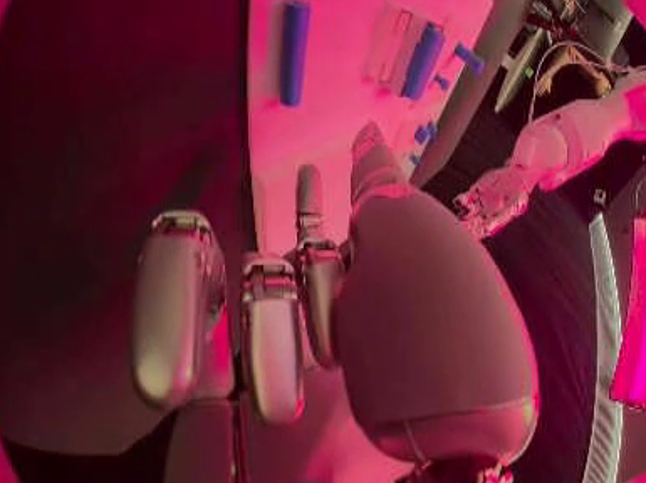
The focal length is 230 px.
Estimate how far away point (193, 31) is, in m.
0.074
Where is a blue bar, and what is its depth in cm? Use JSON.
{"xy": [294, 14], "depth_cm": 9.1}
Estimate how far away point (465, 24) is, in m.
0.241
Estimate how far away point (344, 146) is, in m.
0.229
